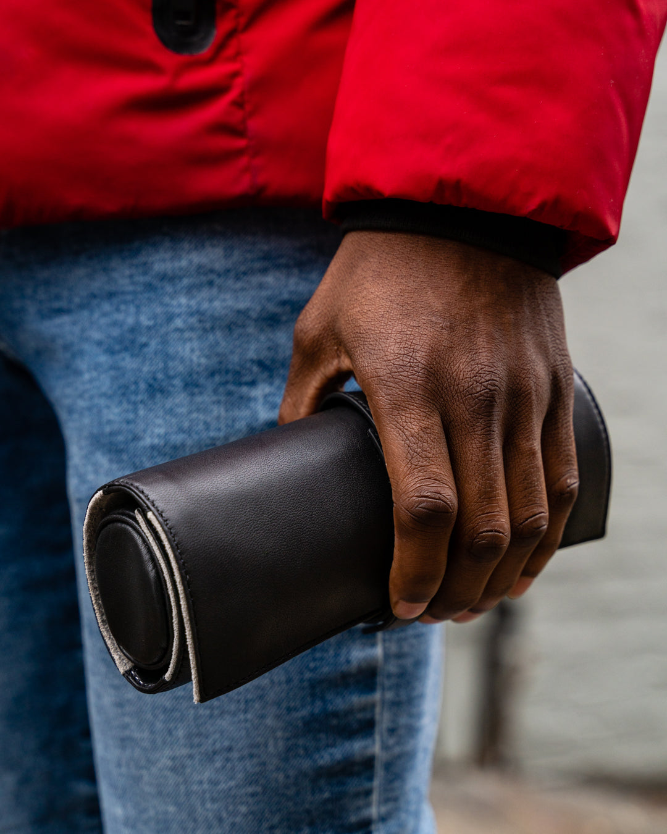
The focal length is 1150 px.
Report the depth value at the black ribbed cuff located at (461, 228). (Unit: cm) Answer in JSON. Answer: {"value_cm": 45.6}
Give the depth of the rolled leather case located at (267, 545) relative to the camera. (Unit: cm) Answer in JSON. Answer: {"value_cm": 43.0}
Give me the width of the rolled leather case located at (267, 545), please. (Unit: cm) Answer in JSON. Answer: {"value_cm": 8.2}
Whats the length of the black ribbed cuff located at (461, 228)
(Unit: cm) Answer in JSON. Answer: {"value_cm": 9.3}
